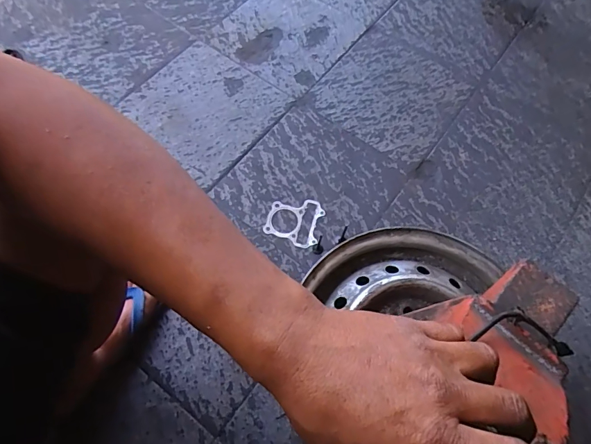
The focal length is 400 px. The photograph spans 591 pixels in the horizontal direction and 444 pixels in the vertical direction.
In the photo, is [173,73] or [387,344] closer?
[387,344]

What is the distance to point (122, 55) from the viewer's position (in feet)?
2.996

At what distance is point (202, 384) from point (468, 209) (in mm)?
581

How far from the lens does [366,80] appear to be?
906 mm

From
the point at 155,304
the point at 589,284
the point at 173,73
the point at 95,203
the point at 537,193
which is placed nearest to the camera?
the point at 95,203

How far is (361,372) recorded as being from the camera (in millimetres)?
209

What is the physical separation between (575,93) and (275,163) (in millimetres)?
700

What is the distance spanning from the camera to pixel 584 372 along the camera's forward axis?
0.660 m

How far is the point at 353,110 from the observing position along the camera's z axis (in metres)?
0.872

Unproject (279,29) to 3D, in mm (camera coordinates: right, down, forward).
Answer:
(-37, -460, 955)

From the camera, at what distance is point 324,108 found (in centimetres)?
86.8

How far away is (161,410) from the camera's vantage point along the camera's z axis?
2.022 ft

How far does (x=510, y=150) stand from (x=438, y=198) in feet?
0.660

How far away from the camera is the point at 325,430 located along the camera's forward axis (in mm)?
207

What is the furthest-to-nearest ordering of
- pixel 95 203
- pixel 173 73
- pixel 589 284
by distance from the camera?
pixel 173 73
pixel 589 284
pixel 95 203

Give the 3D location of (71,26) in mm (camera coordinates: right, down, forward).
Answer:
(-535, -467, 951)

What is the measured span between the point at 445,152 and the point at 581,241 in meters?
0.302

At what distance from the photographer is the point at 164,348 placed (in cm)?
65.4

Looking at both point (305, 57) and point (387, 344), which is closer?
point (387, 344)

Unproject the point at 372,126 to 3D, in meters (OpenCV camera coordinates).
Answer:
(0.165, -0.204, 0.852)

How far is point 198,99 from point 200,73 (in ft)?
0.261

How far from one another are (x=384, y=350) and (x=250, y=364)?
0.243 feet

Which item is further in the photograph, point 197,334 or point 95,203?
point 197,334
